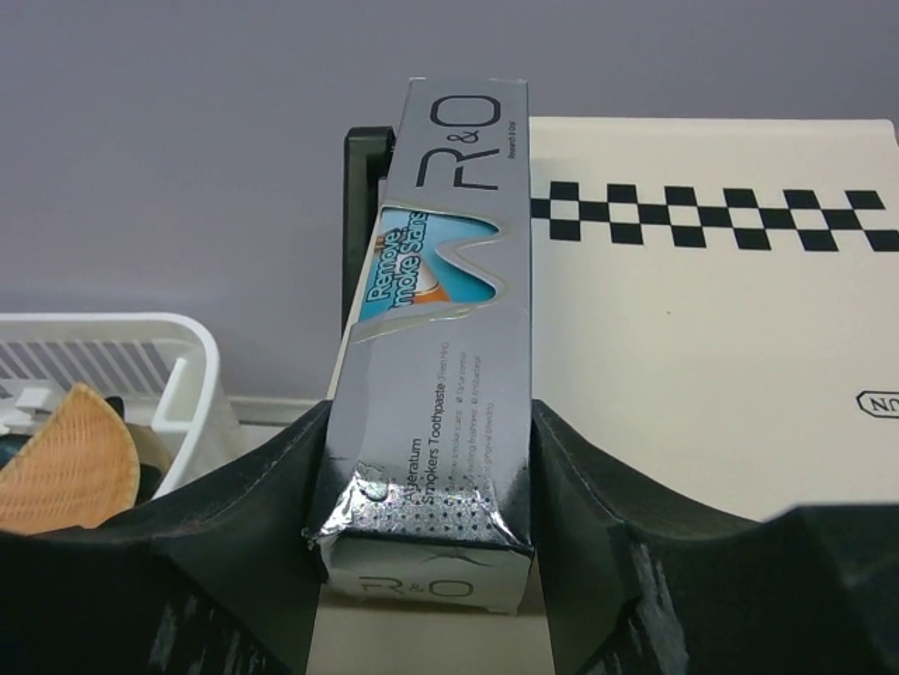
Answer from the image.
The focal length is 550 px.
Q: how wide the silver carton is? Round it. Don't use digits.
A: Two inches
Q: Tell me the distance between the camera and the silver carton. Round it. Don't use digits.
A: Four inches
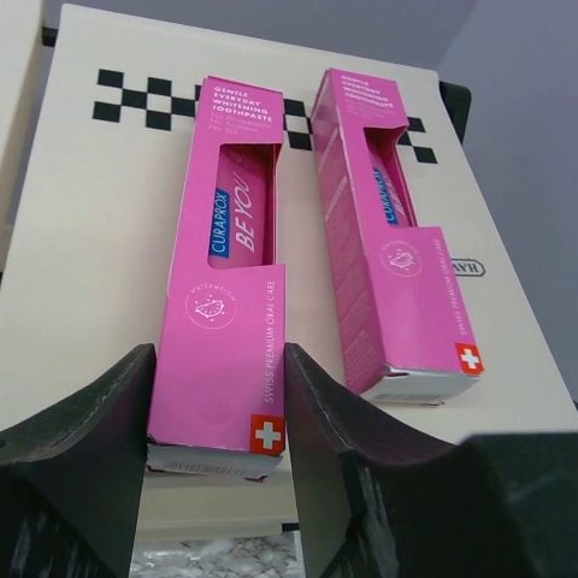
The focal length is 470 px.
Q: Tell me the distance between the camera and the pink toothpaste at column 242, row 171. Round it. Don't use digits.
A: Seven inches
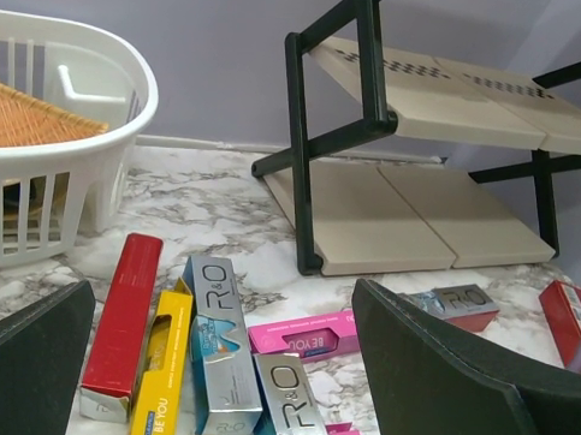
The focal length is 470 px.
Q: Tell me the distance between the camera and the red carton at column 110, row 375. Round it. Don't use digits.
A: Fifteen inches
